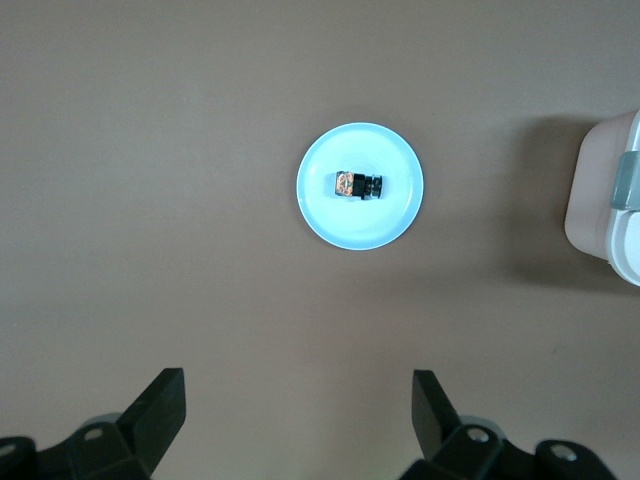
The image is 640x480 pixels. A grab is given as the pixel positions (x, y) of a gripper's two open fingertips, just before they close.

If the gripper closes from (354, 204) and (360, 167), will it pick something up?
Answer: Yes

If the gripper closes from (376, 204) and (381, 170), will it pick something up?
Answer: Yes

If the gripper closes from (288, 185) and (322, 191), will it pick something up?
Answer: Yes

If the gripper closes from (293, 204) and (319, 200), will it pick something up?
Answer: Yes

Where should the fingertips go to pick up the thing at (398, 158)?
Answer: [[384, 206], [414, 236]]

